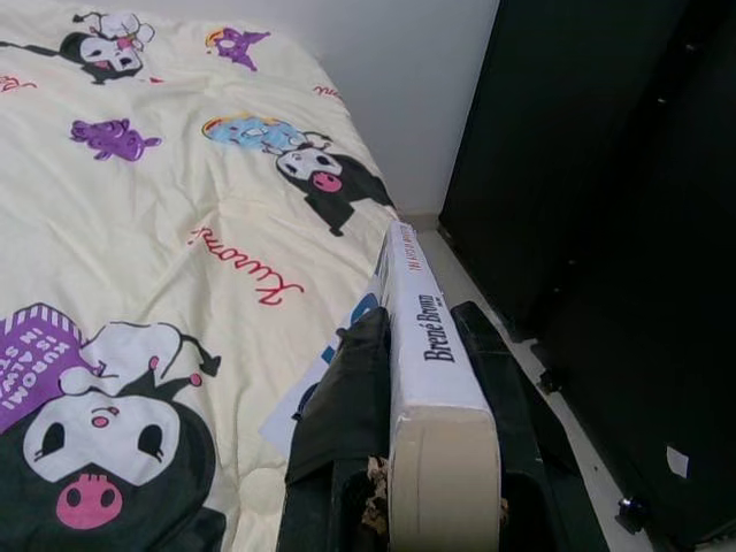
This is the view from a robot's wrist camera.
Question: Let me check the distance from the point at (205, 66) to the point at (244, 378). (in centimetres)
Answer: Roughly 64.8 cm.

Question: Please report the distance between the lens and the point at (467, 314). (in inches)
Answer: Roughly 3.5 in.

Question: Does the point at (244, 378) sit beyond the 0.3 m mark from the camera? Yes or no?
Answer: Yes.

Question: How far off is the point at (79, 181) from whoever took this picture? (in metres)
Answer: Roughly 0.519 m.

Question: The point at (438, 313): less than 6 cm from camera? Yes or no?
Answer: No.

